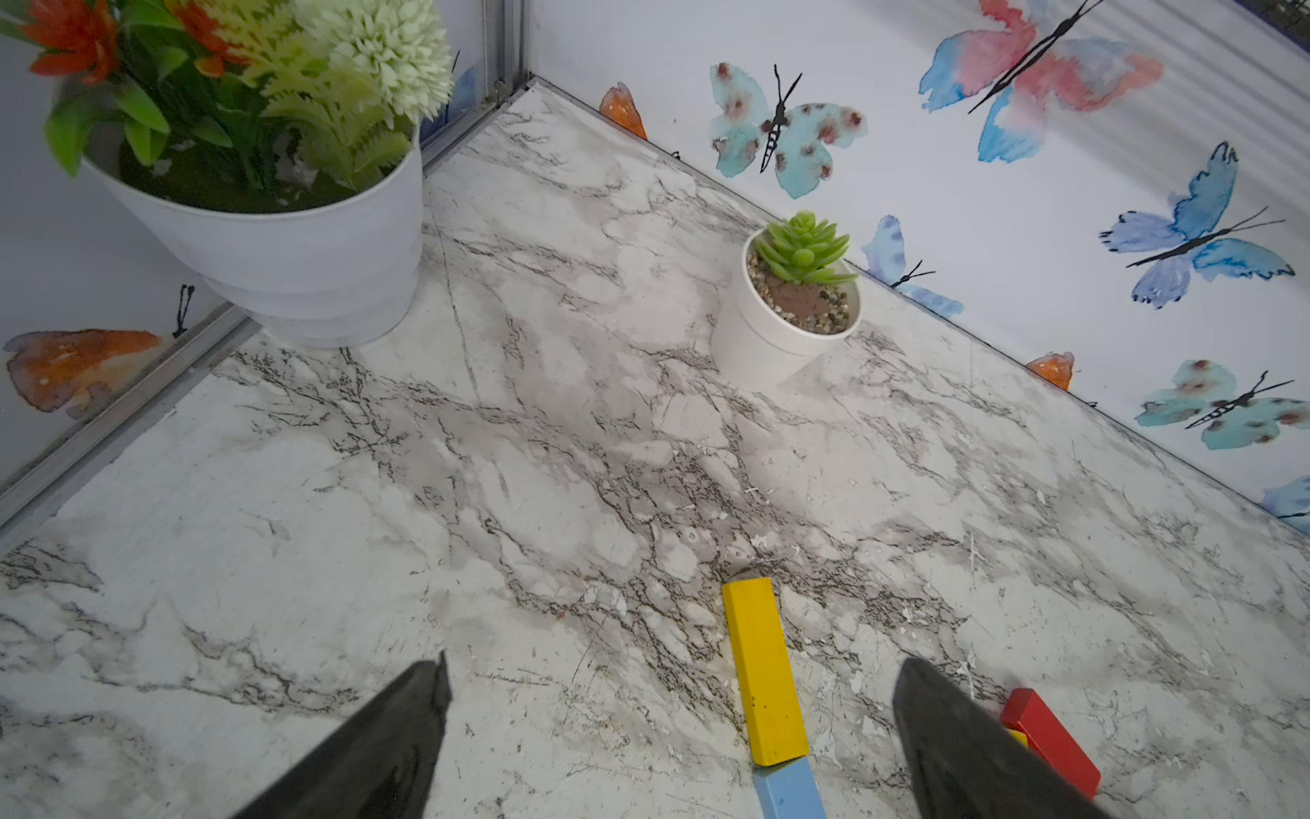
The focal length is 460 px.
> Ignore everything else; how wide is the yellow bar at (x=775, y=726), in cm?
3.2
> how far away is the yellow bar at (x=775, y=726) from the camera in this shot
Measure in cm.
25.7
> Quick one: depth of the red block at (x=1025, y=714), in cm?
30.4
